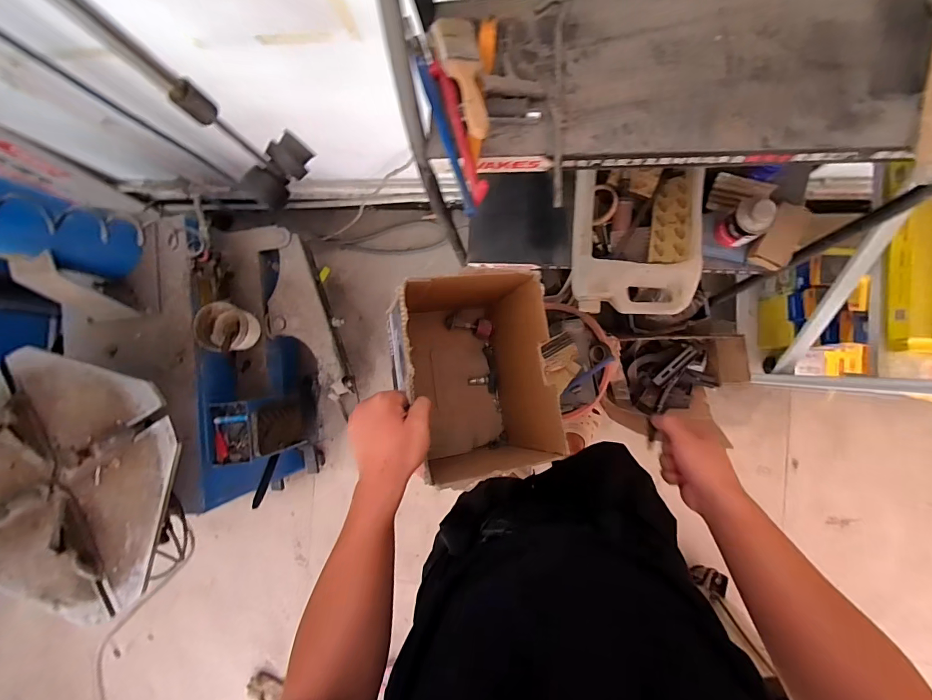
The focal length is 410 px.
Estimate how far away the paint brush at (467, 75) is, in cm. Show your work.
Opposite edges: (449, 18), (475, 139)
Real span across the view ≈ 15.3 cm
Span in pixels = √((475 − 449)² + (139 − 18)²) = 124 px
Distance from the camera = focal length × real span ÷ span in pixels = 410 × 15.3 ÷ 124 = 50.6 cm
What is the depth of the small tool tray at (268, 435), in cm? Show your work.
Opposite edges: (213, 435), (312, 424)
Real span across the view ≈ 27.9 cm
Span in pixels = √((312 − 213)² + (435 − 424)²) = 100 px
Distance from the camera = focal length × real span ÷ span in pixels = 410 × 27.9 ÷ 100 = 114.4 cm
